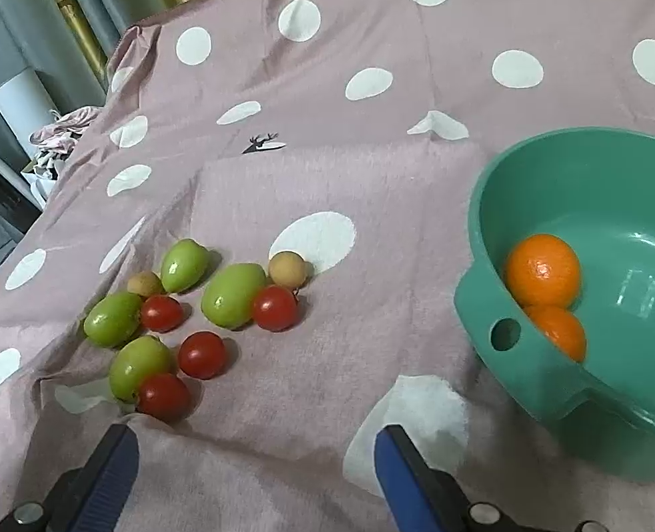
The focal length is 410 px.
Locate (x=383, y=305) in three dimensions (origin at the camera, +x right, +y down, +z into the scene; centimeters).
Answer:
(3.2, 2.2, 23.4)

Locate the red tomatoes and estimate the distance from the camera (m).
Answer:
[201, 355], 0.229 m

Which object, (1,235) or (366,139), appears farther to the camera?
(1,235)

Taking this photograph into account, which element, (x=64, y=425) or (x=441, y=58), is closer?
(x=64, y=425)

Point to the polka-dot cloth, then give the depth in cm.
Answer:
[259,531], 14.0 cm

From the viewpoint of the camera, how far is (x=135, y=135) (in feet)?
2.012

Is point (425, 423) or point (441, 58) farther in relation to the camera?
point (441, 58)

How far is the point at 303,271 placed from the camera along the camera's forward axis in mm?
276

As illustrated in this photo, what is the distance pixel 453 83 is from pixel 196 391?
45.6 centimetres

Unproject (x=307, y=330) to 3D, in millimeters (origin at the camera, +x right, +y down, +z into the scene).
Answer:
(-12, 39, 249)

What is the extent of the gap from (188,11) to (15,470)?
2.325 feet

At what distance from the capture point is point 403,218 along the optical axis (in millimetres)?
293

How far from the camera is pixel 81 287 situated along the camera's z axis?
1.147 feet

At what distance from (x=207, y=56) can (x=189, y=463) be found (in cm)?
64.0

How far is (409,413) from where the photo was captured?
166 mm

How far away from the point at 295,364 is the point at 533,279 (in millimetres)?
142

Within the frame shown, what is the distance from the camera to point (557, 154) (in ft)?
0.714

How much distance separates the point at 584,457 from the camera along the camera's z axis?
0.139m

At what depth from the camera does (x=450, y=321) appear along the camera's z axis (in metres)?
0.192
